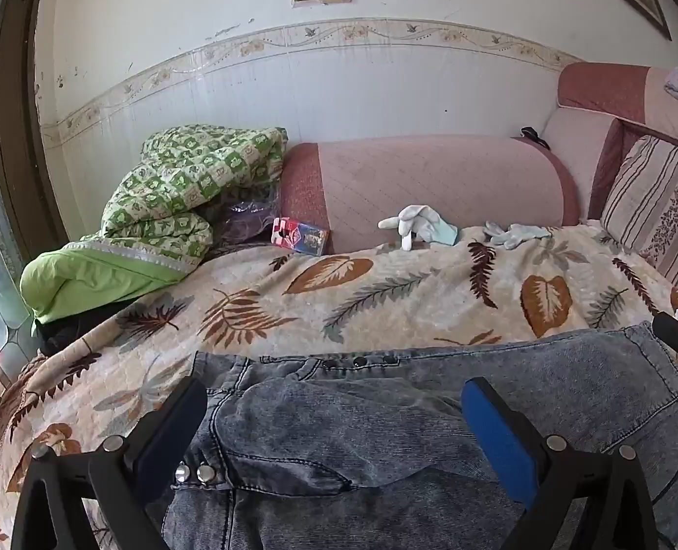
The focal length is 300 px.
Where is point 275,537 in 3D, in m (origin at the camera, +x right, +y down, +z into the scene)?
(-0.042, 0.176, 0.141)

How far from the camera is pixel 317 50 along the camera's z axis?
27.04 inches

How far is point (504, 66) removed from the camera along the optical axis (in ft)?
2.33

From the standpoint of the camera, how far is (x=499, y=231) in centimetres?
60.9

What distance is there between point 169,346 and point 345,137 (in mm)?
722

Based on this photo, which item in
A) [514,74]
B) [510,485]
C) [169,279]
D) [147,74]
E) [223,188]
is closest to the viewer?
[510,485]

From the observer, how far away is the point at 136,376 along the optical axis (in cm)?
32.8

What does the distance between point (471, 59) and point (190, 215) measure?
93.3 centimetres

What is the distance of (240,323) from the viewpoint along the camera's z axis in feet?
1.38

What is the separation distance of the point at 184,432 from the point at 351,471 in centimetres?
15.1

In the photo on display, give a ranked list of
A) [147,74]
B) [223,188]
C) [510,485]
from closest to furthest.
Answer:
[510,485] < [223,188] < [147,74]

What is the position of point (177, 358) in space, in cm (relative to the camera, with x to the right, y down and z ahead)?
(-21.9, 11.1, 35.3)

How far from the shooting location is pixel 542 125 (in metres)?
0.81

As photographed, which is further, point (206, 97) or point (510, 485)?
point (206, 97)

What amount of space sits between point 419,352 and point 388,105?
749mm

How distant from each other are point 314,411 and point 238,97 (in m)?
0.86

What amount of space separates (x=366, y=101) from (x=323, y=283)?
23.44 inches

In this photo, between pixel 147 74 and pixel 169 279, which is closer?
pixel 169 279

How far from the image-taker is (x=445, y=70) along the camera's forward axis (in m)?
0.73

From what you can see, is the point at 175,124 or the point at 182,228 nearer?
the point at 182,228

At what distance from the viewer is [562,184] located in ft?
2.05

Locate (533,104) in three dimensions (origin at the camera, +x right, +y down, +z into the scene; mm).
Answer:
(688, -617, 770)

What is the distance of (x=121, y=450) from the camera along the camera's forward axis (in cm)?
5.6
